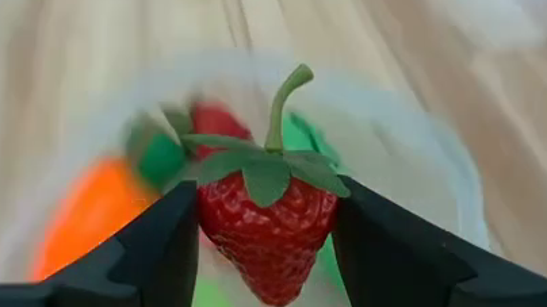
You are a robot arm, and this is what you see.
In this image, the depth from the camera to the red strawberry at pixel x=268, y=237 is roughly 9.3 centimeters.
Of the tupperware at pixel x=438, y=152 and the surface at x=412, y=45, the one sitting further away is the surface at x=412, y=45.
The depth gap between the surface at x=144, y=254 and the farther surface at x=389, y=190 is 14.5 centimeters.
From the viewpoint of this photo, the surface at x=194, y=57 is 27.5 centimeters away.
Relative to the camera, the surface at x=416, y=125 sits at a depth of 23.0 centimeters.
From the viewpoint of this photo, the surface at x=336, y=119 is 23.6 centimeters away.
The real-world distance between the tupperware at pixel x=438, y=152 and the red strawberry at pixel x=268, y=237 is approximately 15.1 centimeters.
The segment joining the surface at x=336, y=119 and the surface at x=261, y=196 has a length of 15.0 centimeters.
